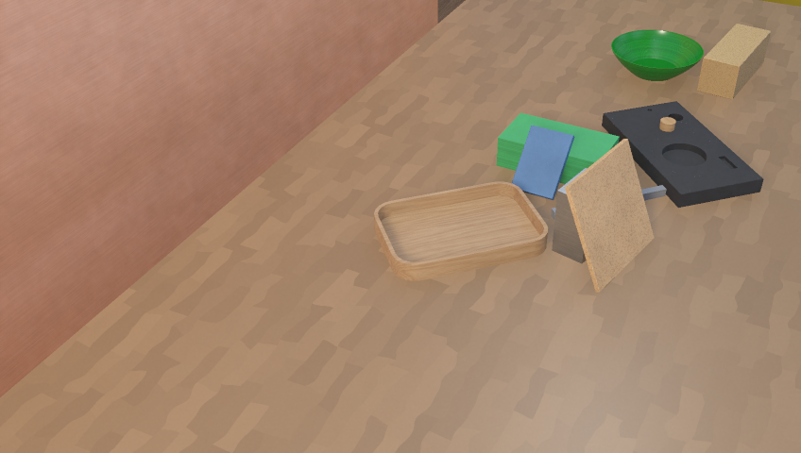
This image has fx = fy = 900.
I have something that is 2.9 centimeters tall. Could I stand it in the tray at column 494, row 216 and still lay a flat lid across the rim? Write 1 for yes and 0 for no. 0
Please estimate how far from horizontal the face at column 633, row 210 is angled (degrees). 66°.
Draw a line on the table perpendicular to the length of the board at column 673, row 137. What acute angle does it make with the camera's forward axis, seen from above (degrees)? 74°.
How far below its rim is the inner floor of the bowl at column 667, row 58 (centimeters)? 3.2 centimeters.
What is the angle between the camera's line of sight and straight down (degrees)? 54°.
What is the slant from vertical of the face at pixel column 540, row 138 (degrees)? 44°.
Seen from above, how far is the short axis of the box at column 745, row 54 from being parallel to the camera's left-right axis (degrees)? 36°.
